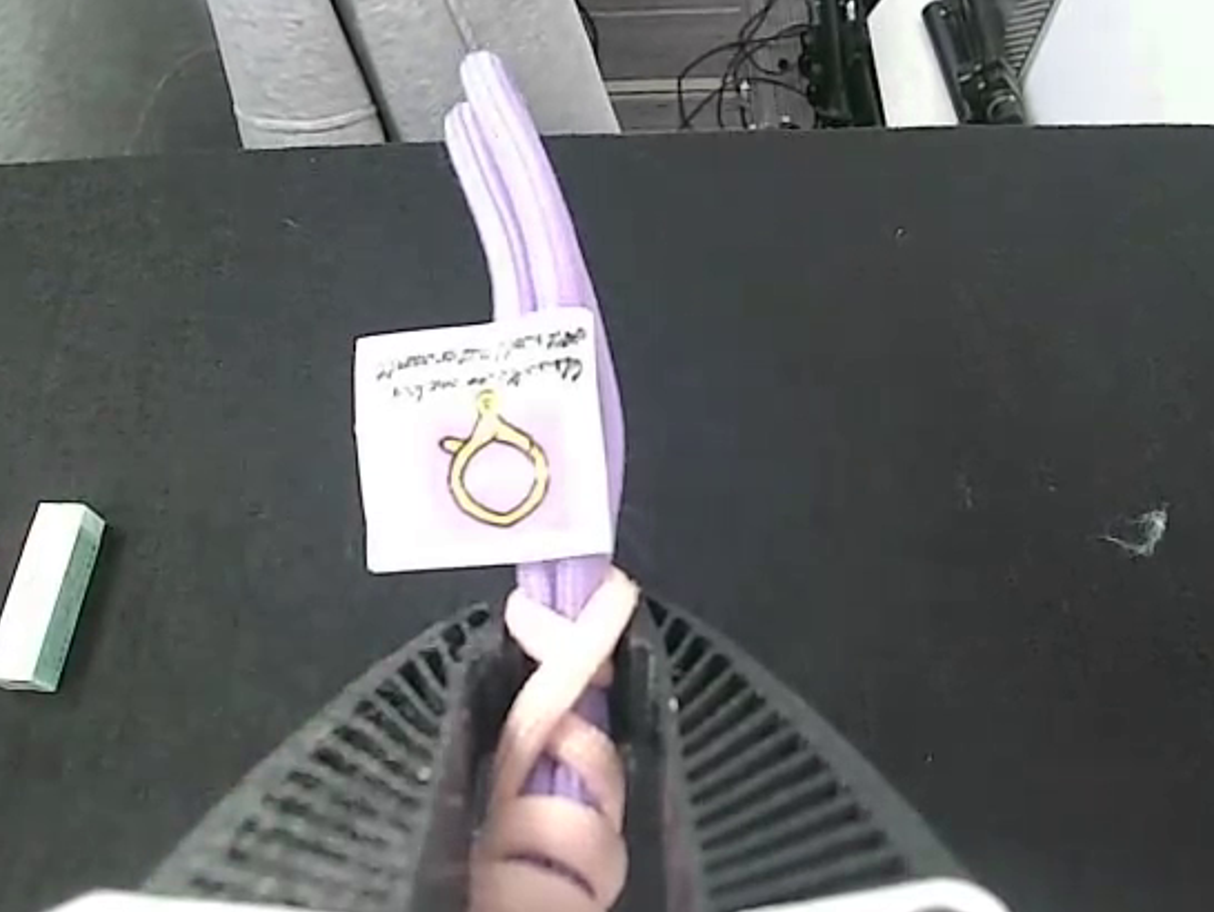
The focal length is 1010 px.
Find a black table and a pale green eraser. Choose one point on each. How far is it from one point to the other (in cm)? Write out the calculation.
Black table: at (988, 372), depth ≈ 36.1 cm
Pale green eraser: at (43, 590), depth ≈ 33.4 cm
Gap across the image ≈ 33.0 cm
Depth gap = 36.1 - 33.4 = 2.7 cm
Total distance = sqrt(gap across the image^2 + depth gap^2) = sqrt(33.0^2 + 2.7^2) = 33.1 cm
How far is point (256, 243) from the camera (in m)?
0.40
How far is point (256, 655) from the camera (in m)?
0.34
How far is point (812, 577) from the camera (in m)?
0.34
